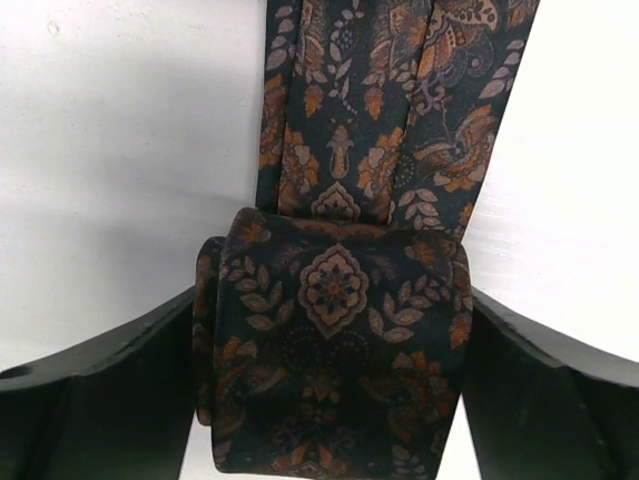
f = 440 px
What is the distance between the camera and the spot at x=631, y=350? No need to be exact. 17 centimeters
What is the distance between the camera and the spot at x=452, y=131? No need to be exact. 12 centimeters
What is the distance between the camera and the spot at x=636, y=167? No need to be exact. 14 centimeters
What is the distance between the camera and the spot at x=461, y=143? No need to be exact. 12 centimeters
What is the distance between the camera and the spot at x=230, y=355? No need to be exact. 10 centimeters
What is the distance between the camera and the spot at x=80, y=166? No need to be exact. 14 centimeters
